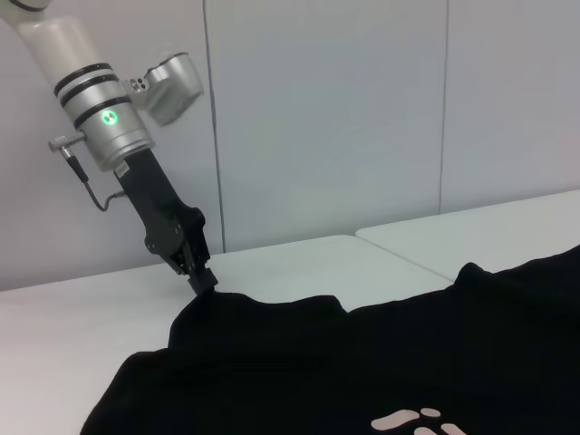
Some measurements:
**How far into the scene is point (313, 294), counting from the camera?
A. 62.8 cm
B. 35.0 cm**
A.

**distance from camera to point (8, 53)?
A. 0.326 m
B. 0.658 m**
B.

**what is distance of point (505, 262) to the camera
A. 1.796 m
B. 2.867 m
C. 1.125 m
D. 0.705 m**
D.

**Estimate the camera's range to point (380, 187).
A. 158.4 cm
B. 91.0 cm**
B.

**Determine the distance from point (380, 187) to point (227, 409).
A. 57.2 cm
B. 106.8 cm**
A.

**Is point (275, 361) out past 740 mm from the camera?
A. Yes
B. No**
B.

